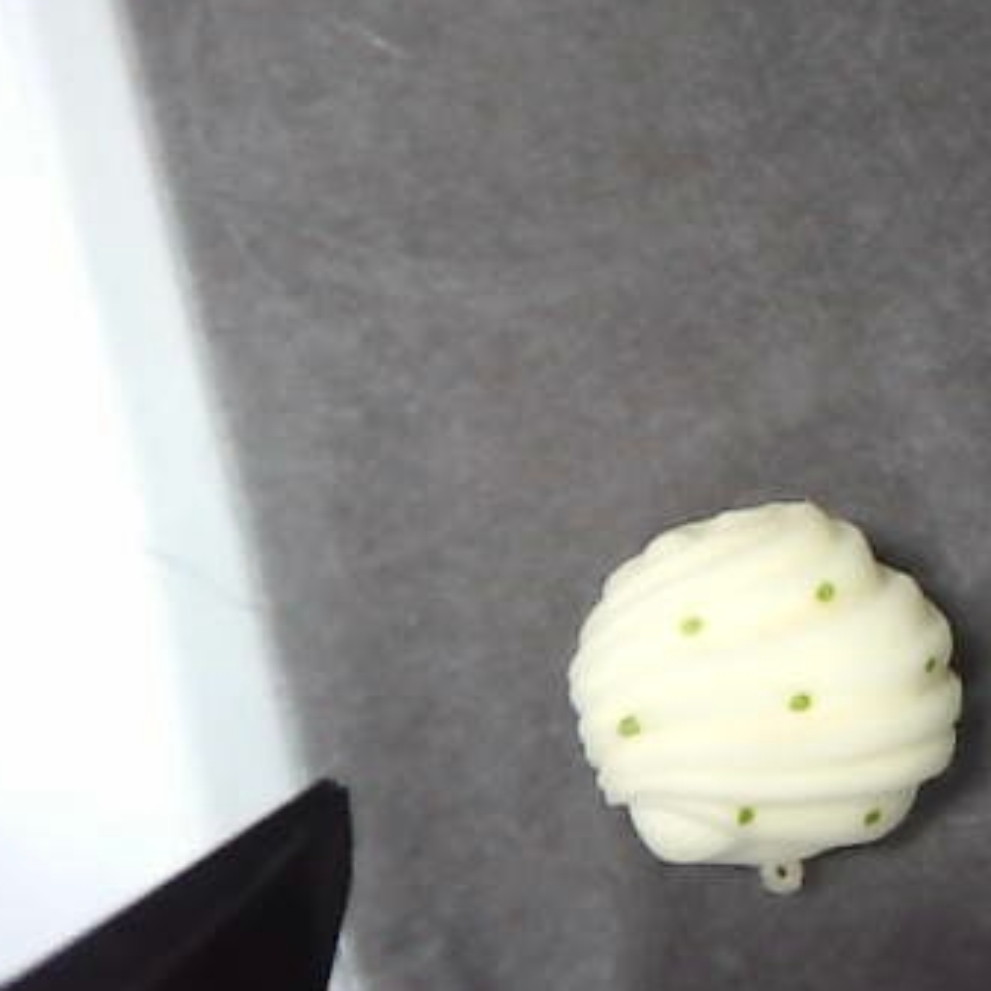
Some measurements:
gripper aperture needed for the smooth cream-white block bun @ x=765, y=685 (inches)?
2.1 inches
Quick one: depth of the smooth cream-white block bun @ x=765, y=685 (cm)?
18.5 centimeters
